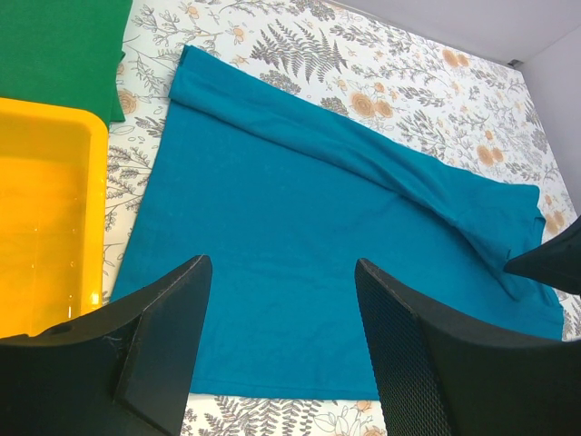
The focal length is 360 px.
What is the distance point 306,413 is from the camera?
326mm

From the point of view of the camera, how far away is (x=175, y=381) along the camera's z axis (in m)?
0.106

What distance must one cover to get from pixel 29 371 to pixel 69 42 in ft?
1.176

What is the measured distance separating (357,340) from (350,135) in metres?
0.248

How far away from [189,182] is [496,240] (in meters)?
0.458

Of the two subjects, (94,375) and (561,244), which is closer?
(94,375)

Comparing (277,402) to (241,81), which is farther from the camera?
(241,81)

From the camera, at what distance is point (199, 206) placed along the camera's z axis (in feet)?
1.120

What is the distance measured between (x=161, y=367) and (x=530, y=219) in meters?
0.658

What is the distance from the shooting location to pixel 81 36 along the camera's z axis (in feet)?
1.056

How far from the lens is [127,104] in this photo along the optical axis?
34.3 cm

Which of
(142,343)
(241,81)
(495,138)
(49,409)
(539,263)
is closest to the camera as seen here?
(49,409)

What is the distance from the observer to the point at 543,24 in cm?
70.6

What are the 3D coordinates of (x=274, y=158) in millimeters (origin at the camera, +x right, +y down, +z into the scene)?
(-10, -70, 399)

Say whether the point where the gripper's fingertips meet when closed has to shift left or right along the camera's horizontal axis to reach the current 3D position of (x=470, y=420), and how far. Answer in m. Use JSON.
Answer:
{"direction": "right", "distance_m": 0.034}

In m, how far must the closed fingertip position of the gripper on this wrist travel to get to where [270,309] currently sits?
0.203

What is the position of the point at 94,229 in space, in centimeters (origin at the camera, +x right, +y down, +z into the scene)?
(-12.8, 0.5, 24.0)

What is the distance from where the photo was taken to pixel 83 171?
287 millimetres

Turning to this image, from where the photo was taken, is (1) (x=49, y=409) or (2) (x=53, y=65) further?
(2) (x=53, y=65)

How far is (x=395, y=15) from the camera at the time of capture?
0.639 meters

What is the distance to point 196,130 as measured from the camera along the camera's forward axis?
1.200ft

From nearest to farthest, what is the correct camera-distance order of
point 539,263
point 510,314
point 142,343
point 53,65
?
point 142,343, point 53,65, point 539,263, point 510,314

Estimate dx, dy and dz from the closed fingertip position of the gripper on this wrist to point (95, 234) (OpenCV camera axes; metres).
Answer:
(-0.125, -0.009, 0.089)

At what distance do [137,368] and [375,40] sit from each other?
0.614 m

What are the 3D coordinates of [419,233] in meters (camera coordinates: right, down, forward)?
(0.180, 0.016, 0.468)

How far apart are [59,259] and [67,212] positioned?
0.039m

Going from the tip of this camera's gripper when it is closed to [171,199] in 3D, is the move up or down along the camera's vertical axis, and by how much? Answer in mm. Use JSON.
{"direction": "up", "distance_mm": 38}
